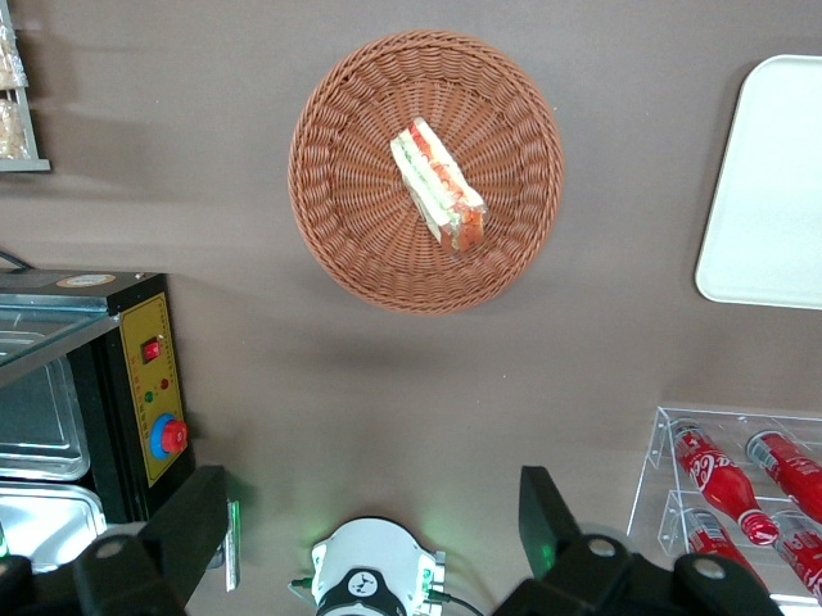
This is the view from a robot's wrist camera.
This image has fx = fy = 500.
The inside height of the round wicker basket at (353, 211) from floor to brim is 1.8 inches.
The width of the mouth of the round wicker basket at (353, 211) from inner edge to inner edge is 10.8 inches.
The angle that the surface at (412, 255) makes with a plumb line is 87°.
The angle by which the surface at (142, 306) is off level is 87°.
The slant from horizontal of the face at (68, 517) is 2°.
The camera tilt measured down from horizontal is 72°.
